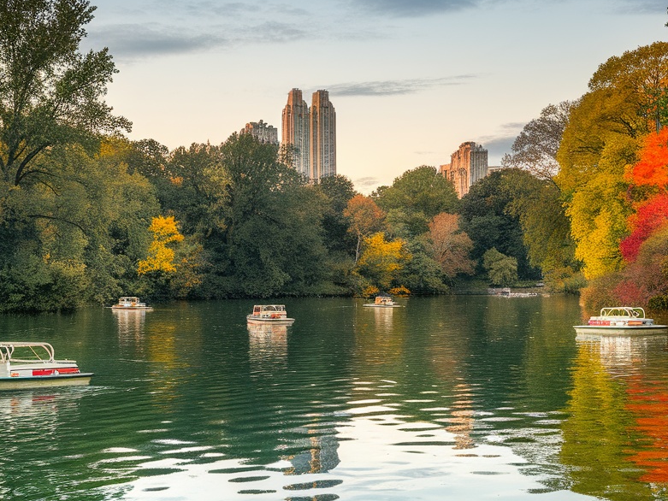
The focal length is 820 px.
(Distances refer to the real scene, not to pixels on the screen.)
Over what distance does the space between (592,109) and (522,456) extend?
54773mm

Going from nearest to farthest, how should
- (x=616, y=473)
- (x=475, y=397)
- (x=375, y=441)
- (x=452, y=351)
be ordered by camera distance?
(x=616, y=473), (x=375, y=441), (x=475, y=397), (x=452, y=351)

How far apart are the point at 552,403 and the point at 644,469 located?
7.95 metres

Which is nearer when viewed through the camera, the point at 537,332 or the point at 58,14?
the point at 537,332

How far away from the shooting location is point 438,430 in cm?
1859

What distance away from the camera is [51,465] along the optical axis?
49.8ft

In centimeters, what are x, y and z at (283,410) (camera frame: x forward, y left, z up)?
(2140, 133, -420)

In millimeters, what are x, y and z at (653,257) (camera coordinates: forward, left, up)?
(53767, -20636, -465)

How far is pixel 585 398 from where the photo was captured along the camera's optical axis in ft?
76.0

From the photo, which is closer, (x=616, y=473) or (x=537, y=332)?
(x=616, y=473)

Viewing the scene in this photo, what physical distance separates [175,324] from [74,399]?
1212 inches

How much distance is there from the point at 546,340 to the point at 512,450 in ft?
85.8

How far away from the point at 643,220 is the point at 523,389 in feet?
119

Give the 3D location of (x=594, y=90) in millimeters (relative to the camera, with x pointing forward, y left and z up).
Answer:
(66084, -20842, 12843)

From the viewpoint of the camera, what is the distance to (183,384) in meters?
26.3

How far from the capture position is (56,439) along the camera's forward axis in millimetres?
17811

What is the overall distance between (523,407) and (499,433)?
391 cm

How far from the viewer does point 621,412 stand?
20807mm

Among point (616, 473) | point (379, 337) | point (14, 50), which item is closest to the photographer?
point (616, 473)

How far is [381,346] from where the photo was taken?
39.1 metres

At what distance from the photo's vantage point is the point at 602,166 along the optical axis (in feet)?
208

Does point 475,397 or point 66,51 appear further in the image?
point 66,51

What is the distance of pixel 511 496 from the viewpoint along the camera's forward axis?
13.0m
